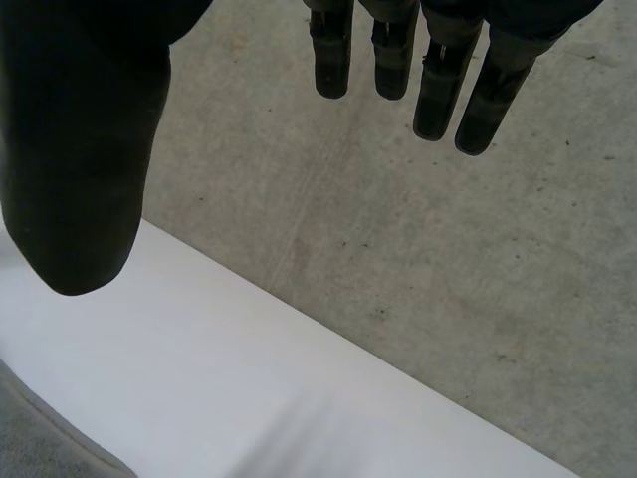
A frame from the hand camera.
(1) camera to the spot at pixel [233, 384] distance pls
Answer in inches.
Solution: Its depth is about 18.0 inches.
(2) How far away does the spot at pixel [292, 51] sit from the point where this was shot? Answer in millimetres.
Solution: The depth is 715 millimetres.
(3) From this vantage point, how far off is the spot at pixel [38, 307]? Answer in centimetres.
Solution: Roughly 43.6 centimetres.
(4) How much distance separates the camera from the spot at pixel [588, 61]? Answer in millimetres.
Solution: Somewhere near 563 millimetres.
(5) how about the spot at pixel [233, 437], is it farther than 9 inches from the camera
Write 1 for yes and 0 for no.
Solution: 1
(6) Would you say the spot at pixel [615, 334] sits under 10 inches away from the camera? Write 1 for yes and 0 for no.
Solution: 0
